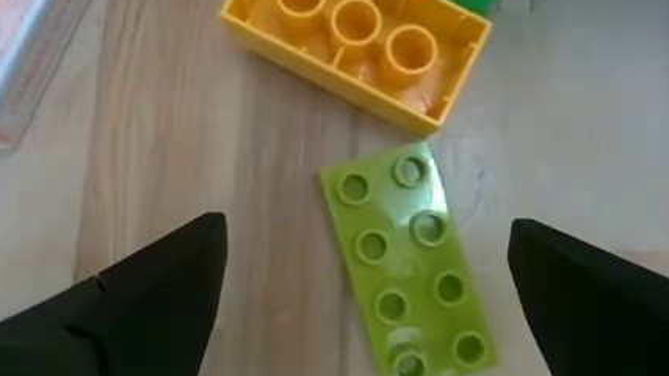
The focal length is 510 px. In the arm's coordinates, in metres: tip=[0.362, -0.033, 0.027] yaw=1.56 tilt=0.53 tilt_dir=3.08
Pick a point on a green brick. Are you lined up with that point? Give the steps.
Green brick: pixel (395, 231)
Where the gripper would land: (357, 235)
Error right in the picture ≈ 0.010 m
Error up in the picture ≈ 0.002 m
Picture right, in the arm's axes = (cos(yaw), sin(yaw)) = (cos(1.56), sin(1.56)) = (0.011, 1.000)
Picture up, in the arm's axes = (-sin(yaw), cos(yaw)) = (-1.000, 0.011)
Move = error right * picture right + error up * picture up = 0.010 * (0.011, 1.000) + 0.002 * (-1.000, 0.011) = (-0.002, 0.010) m
Target = tip + move = (0.362, -0.033) + (-0.002, 0.010) = (0.360, -0.023) m
Distance to move = sqrt((-0.002)^2 + 0.010^2) = 0.010 m
Lined up (within 0.02 m)? 0.010 < 0.02, so yes
